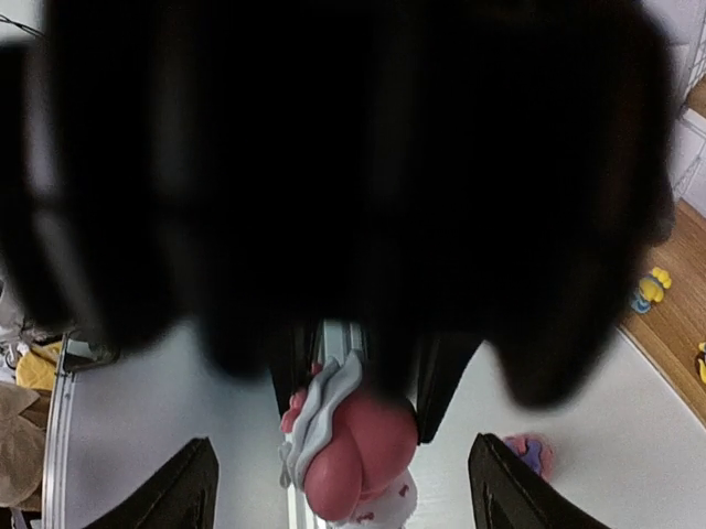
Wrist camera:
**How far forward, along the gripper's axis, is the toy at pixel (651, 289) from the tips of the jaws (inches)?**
6.4 in

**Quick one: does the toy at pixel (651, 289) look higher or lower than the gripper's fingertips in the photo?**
higher

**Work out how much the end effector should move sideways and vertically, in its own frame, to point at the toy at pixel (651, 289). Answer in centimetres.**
right by 27.6 cm; down by 4.8 cm

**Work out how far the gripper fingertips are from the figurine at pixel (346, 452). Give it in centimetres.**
0.5 cm

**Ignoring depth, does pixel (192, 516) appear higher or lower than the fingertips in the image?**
lower

